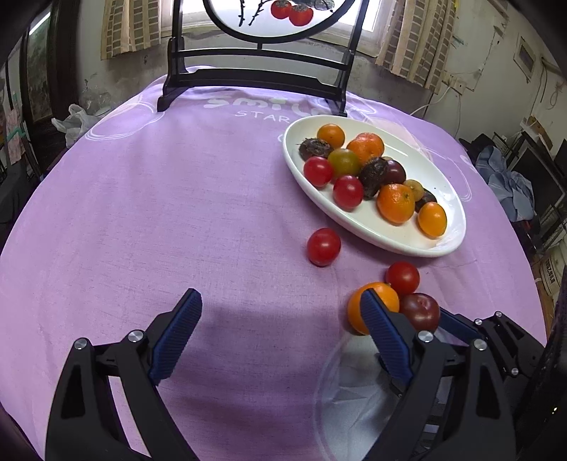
depth separation the spot at pixel [425, 298] to the spot at pixel [318, 50] = 57.9 cm
the black wooden stand at [255, 82] depth estimate = 35.3 cm
distance from camera to the spot at pixel [197, 224] = 18.1 cm
